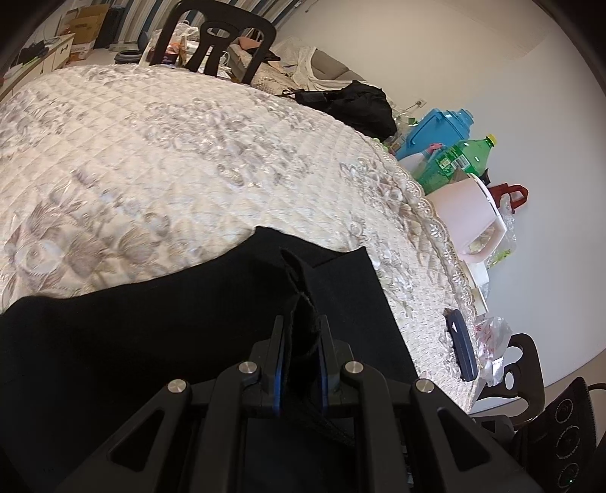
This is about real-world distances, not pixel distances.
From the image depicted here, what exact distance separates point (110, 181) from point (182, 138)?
0.103m

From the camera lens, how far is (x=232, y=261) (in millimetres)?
160

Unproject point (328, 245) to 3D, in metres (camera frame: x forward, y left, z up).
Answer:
(0.258, -0.032, 0.017)

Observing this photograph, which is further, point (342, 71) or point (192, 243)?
point (342, 71)

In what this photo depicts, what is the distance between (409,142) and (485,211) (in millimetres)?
391

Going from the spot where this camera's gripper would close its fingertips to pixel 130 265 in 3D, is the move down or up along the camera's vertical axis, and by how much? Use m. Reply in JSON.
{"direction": "up", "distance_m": 0.032}

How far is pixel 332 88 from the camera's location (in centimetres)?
179.6

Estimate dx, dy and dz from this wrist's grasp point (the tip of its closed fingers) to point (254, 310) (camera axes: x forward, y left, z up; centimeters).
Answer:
(1.8, 2.9, 0.2)

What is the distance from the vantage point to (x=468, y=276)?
0.385 metres

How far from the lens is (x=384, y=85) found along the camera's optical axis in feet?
5.487

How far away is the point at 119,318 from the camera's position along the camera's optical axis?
0.321ft

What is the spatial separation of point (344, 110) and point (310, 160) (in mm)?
1136

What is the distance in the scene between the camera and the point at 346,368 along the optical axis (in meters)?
0.076

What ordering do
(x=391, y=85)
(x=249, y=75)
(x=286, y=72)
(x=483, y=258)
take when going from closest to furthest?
(x=483, y=258) < (x=249, y=75) < (x=391, y=85) < (x=286, y=72)

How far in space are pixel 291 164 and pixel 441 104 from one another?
6.850 feet

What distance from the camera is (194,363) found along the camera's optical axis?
0.366 ft

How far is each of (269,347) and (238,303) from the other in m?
0.063

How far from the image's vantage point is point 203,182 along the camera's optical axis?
0.196 meters

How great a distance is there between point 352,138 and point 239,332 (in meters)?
0.498

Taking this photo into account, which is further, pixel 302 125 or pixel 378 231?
pixel 302 125

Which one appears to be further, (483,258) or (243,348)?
(483,258)

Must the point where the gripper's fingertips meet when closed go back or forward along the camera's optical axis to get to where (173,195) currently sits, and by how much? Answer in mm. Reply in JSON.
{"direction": "forward", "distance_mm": 39}

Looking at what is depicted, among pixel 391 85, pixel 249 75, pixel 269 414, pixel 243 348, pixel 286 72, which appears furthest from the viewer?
pixel 286 72

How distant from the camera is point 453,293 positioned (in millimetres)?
395

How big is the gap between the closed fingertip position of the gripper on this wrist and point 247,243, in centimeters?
7.7

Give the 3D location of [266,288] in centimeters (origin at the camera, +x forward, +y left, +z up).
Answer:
(16.0, 2.3, -1.9)

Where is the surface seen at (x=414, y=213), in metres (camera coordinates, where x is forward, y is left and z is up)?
(0.411, -0.226, 0.094)
